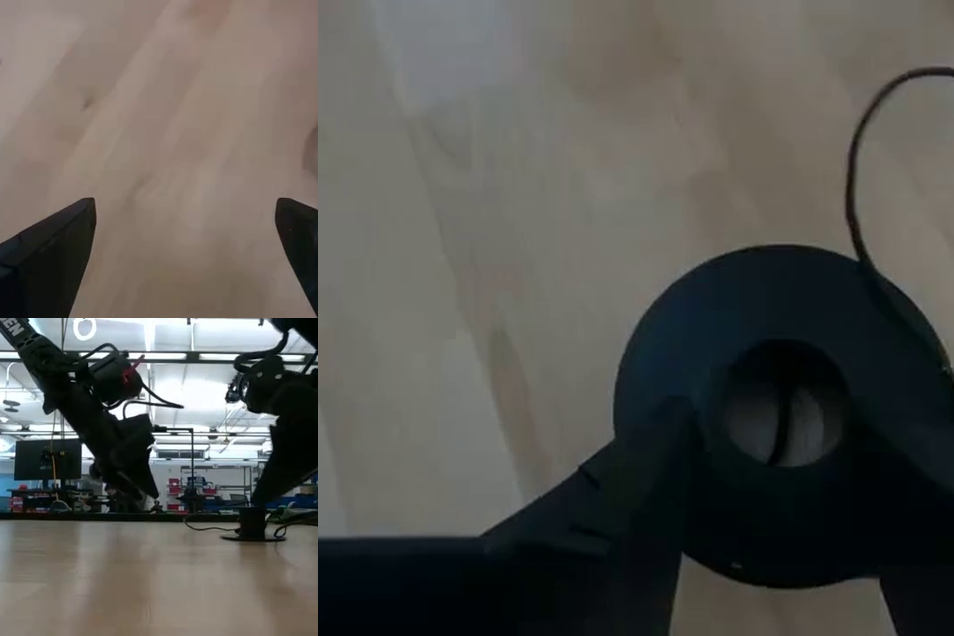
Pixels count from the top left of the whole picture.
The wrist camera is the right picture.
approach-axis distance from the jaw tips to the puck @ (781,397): 3 centimetres
